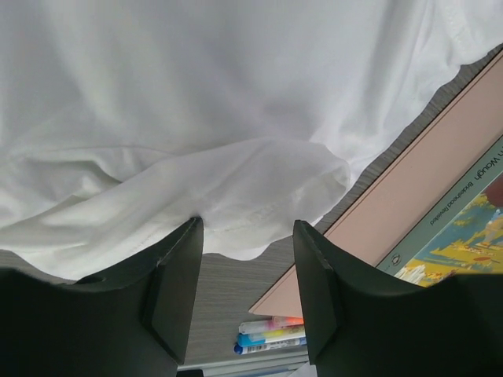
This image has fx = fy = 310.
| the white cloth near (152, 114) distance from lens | 127 mm. |
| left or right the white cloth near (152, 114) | Left. |
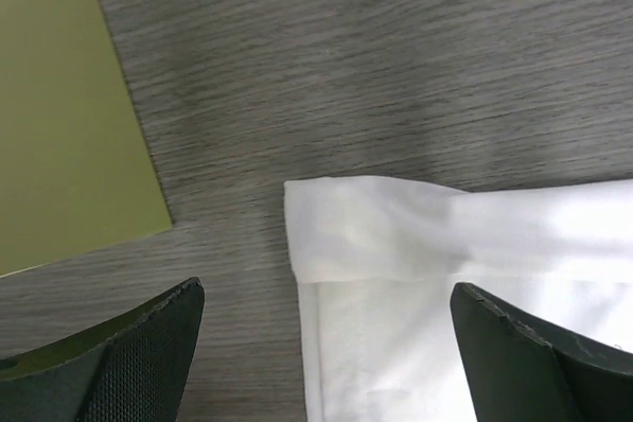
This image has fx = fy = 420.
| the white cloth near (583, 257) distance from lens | 153 mm. |
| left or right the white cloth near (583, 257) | Right. |
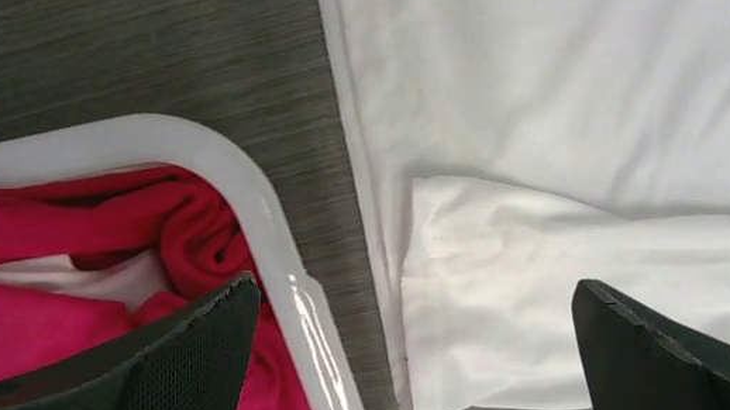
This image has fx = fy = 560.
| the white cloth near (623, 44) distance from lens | 248 mm. |
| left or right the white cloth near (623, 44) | Right. |
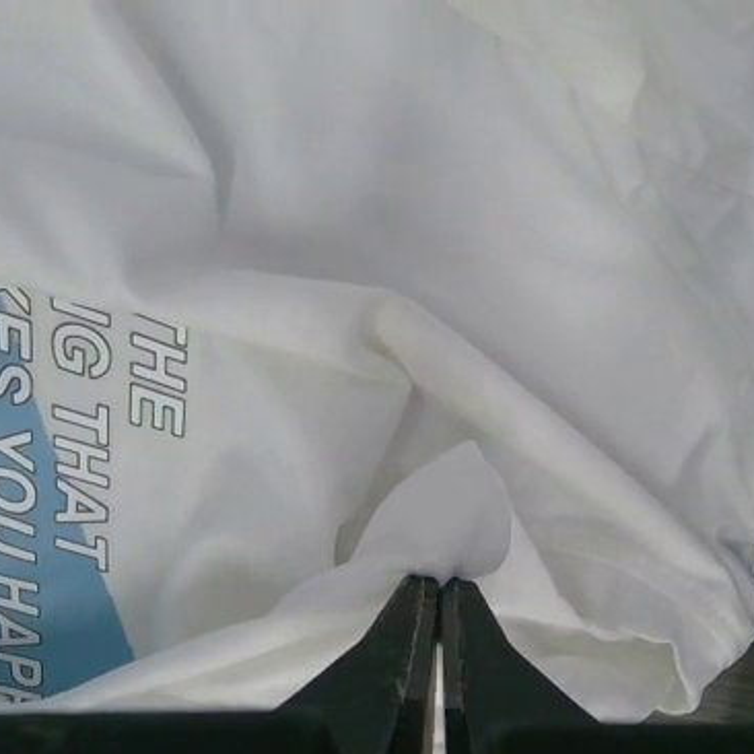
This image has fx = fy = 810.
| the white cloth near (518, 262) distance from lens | 173 mm. |
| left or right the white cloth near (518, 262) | Right. |
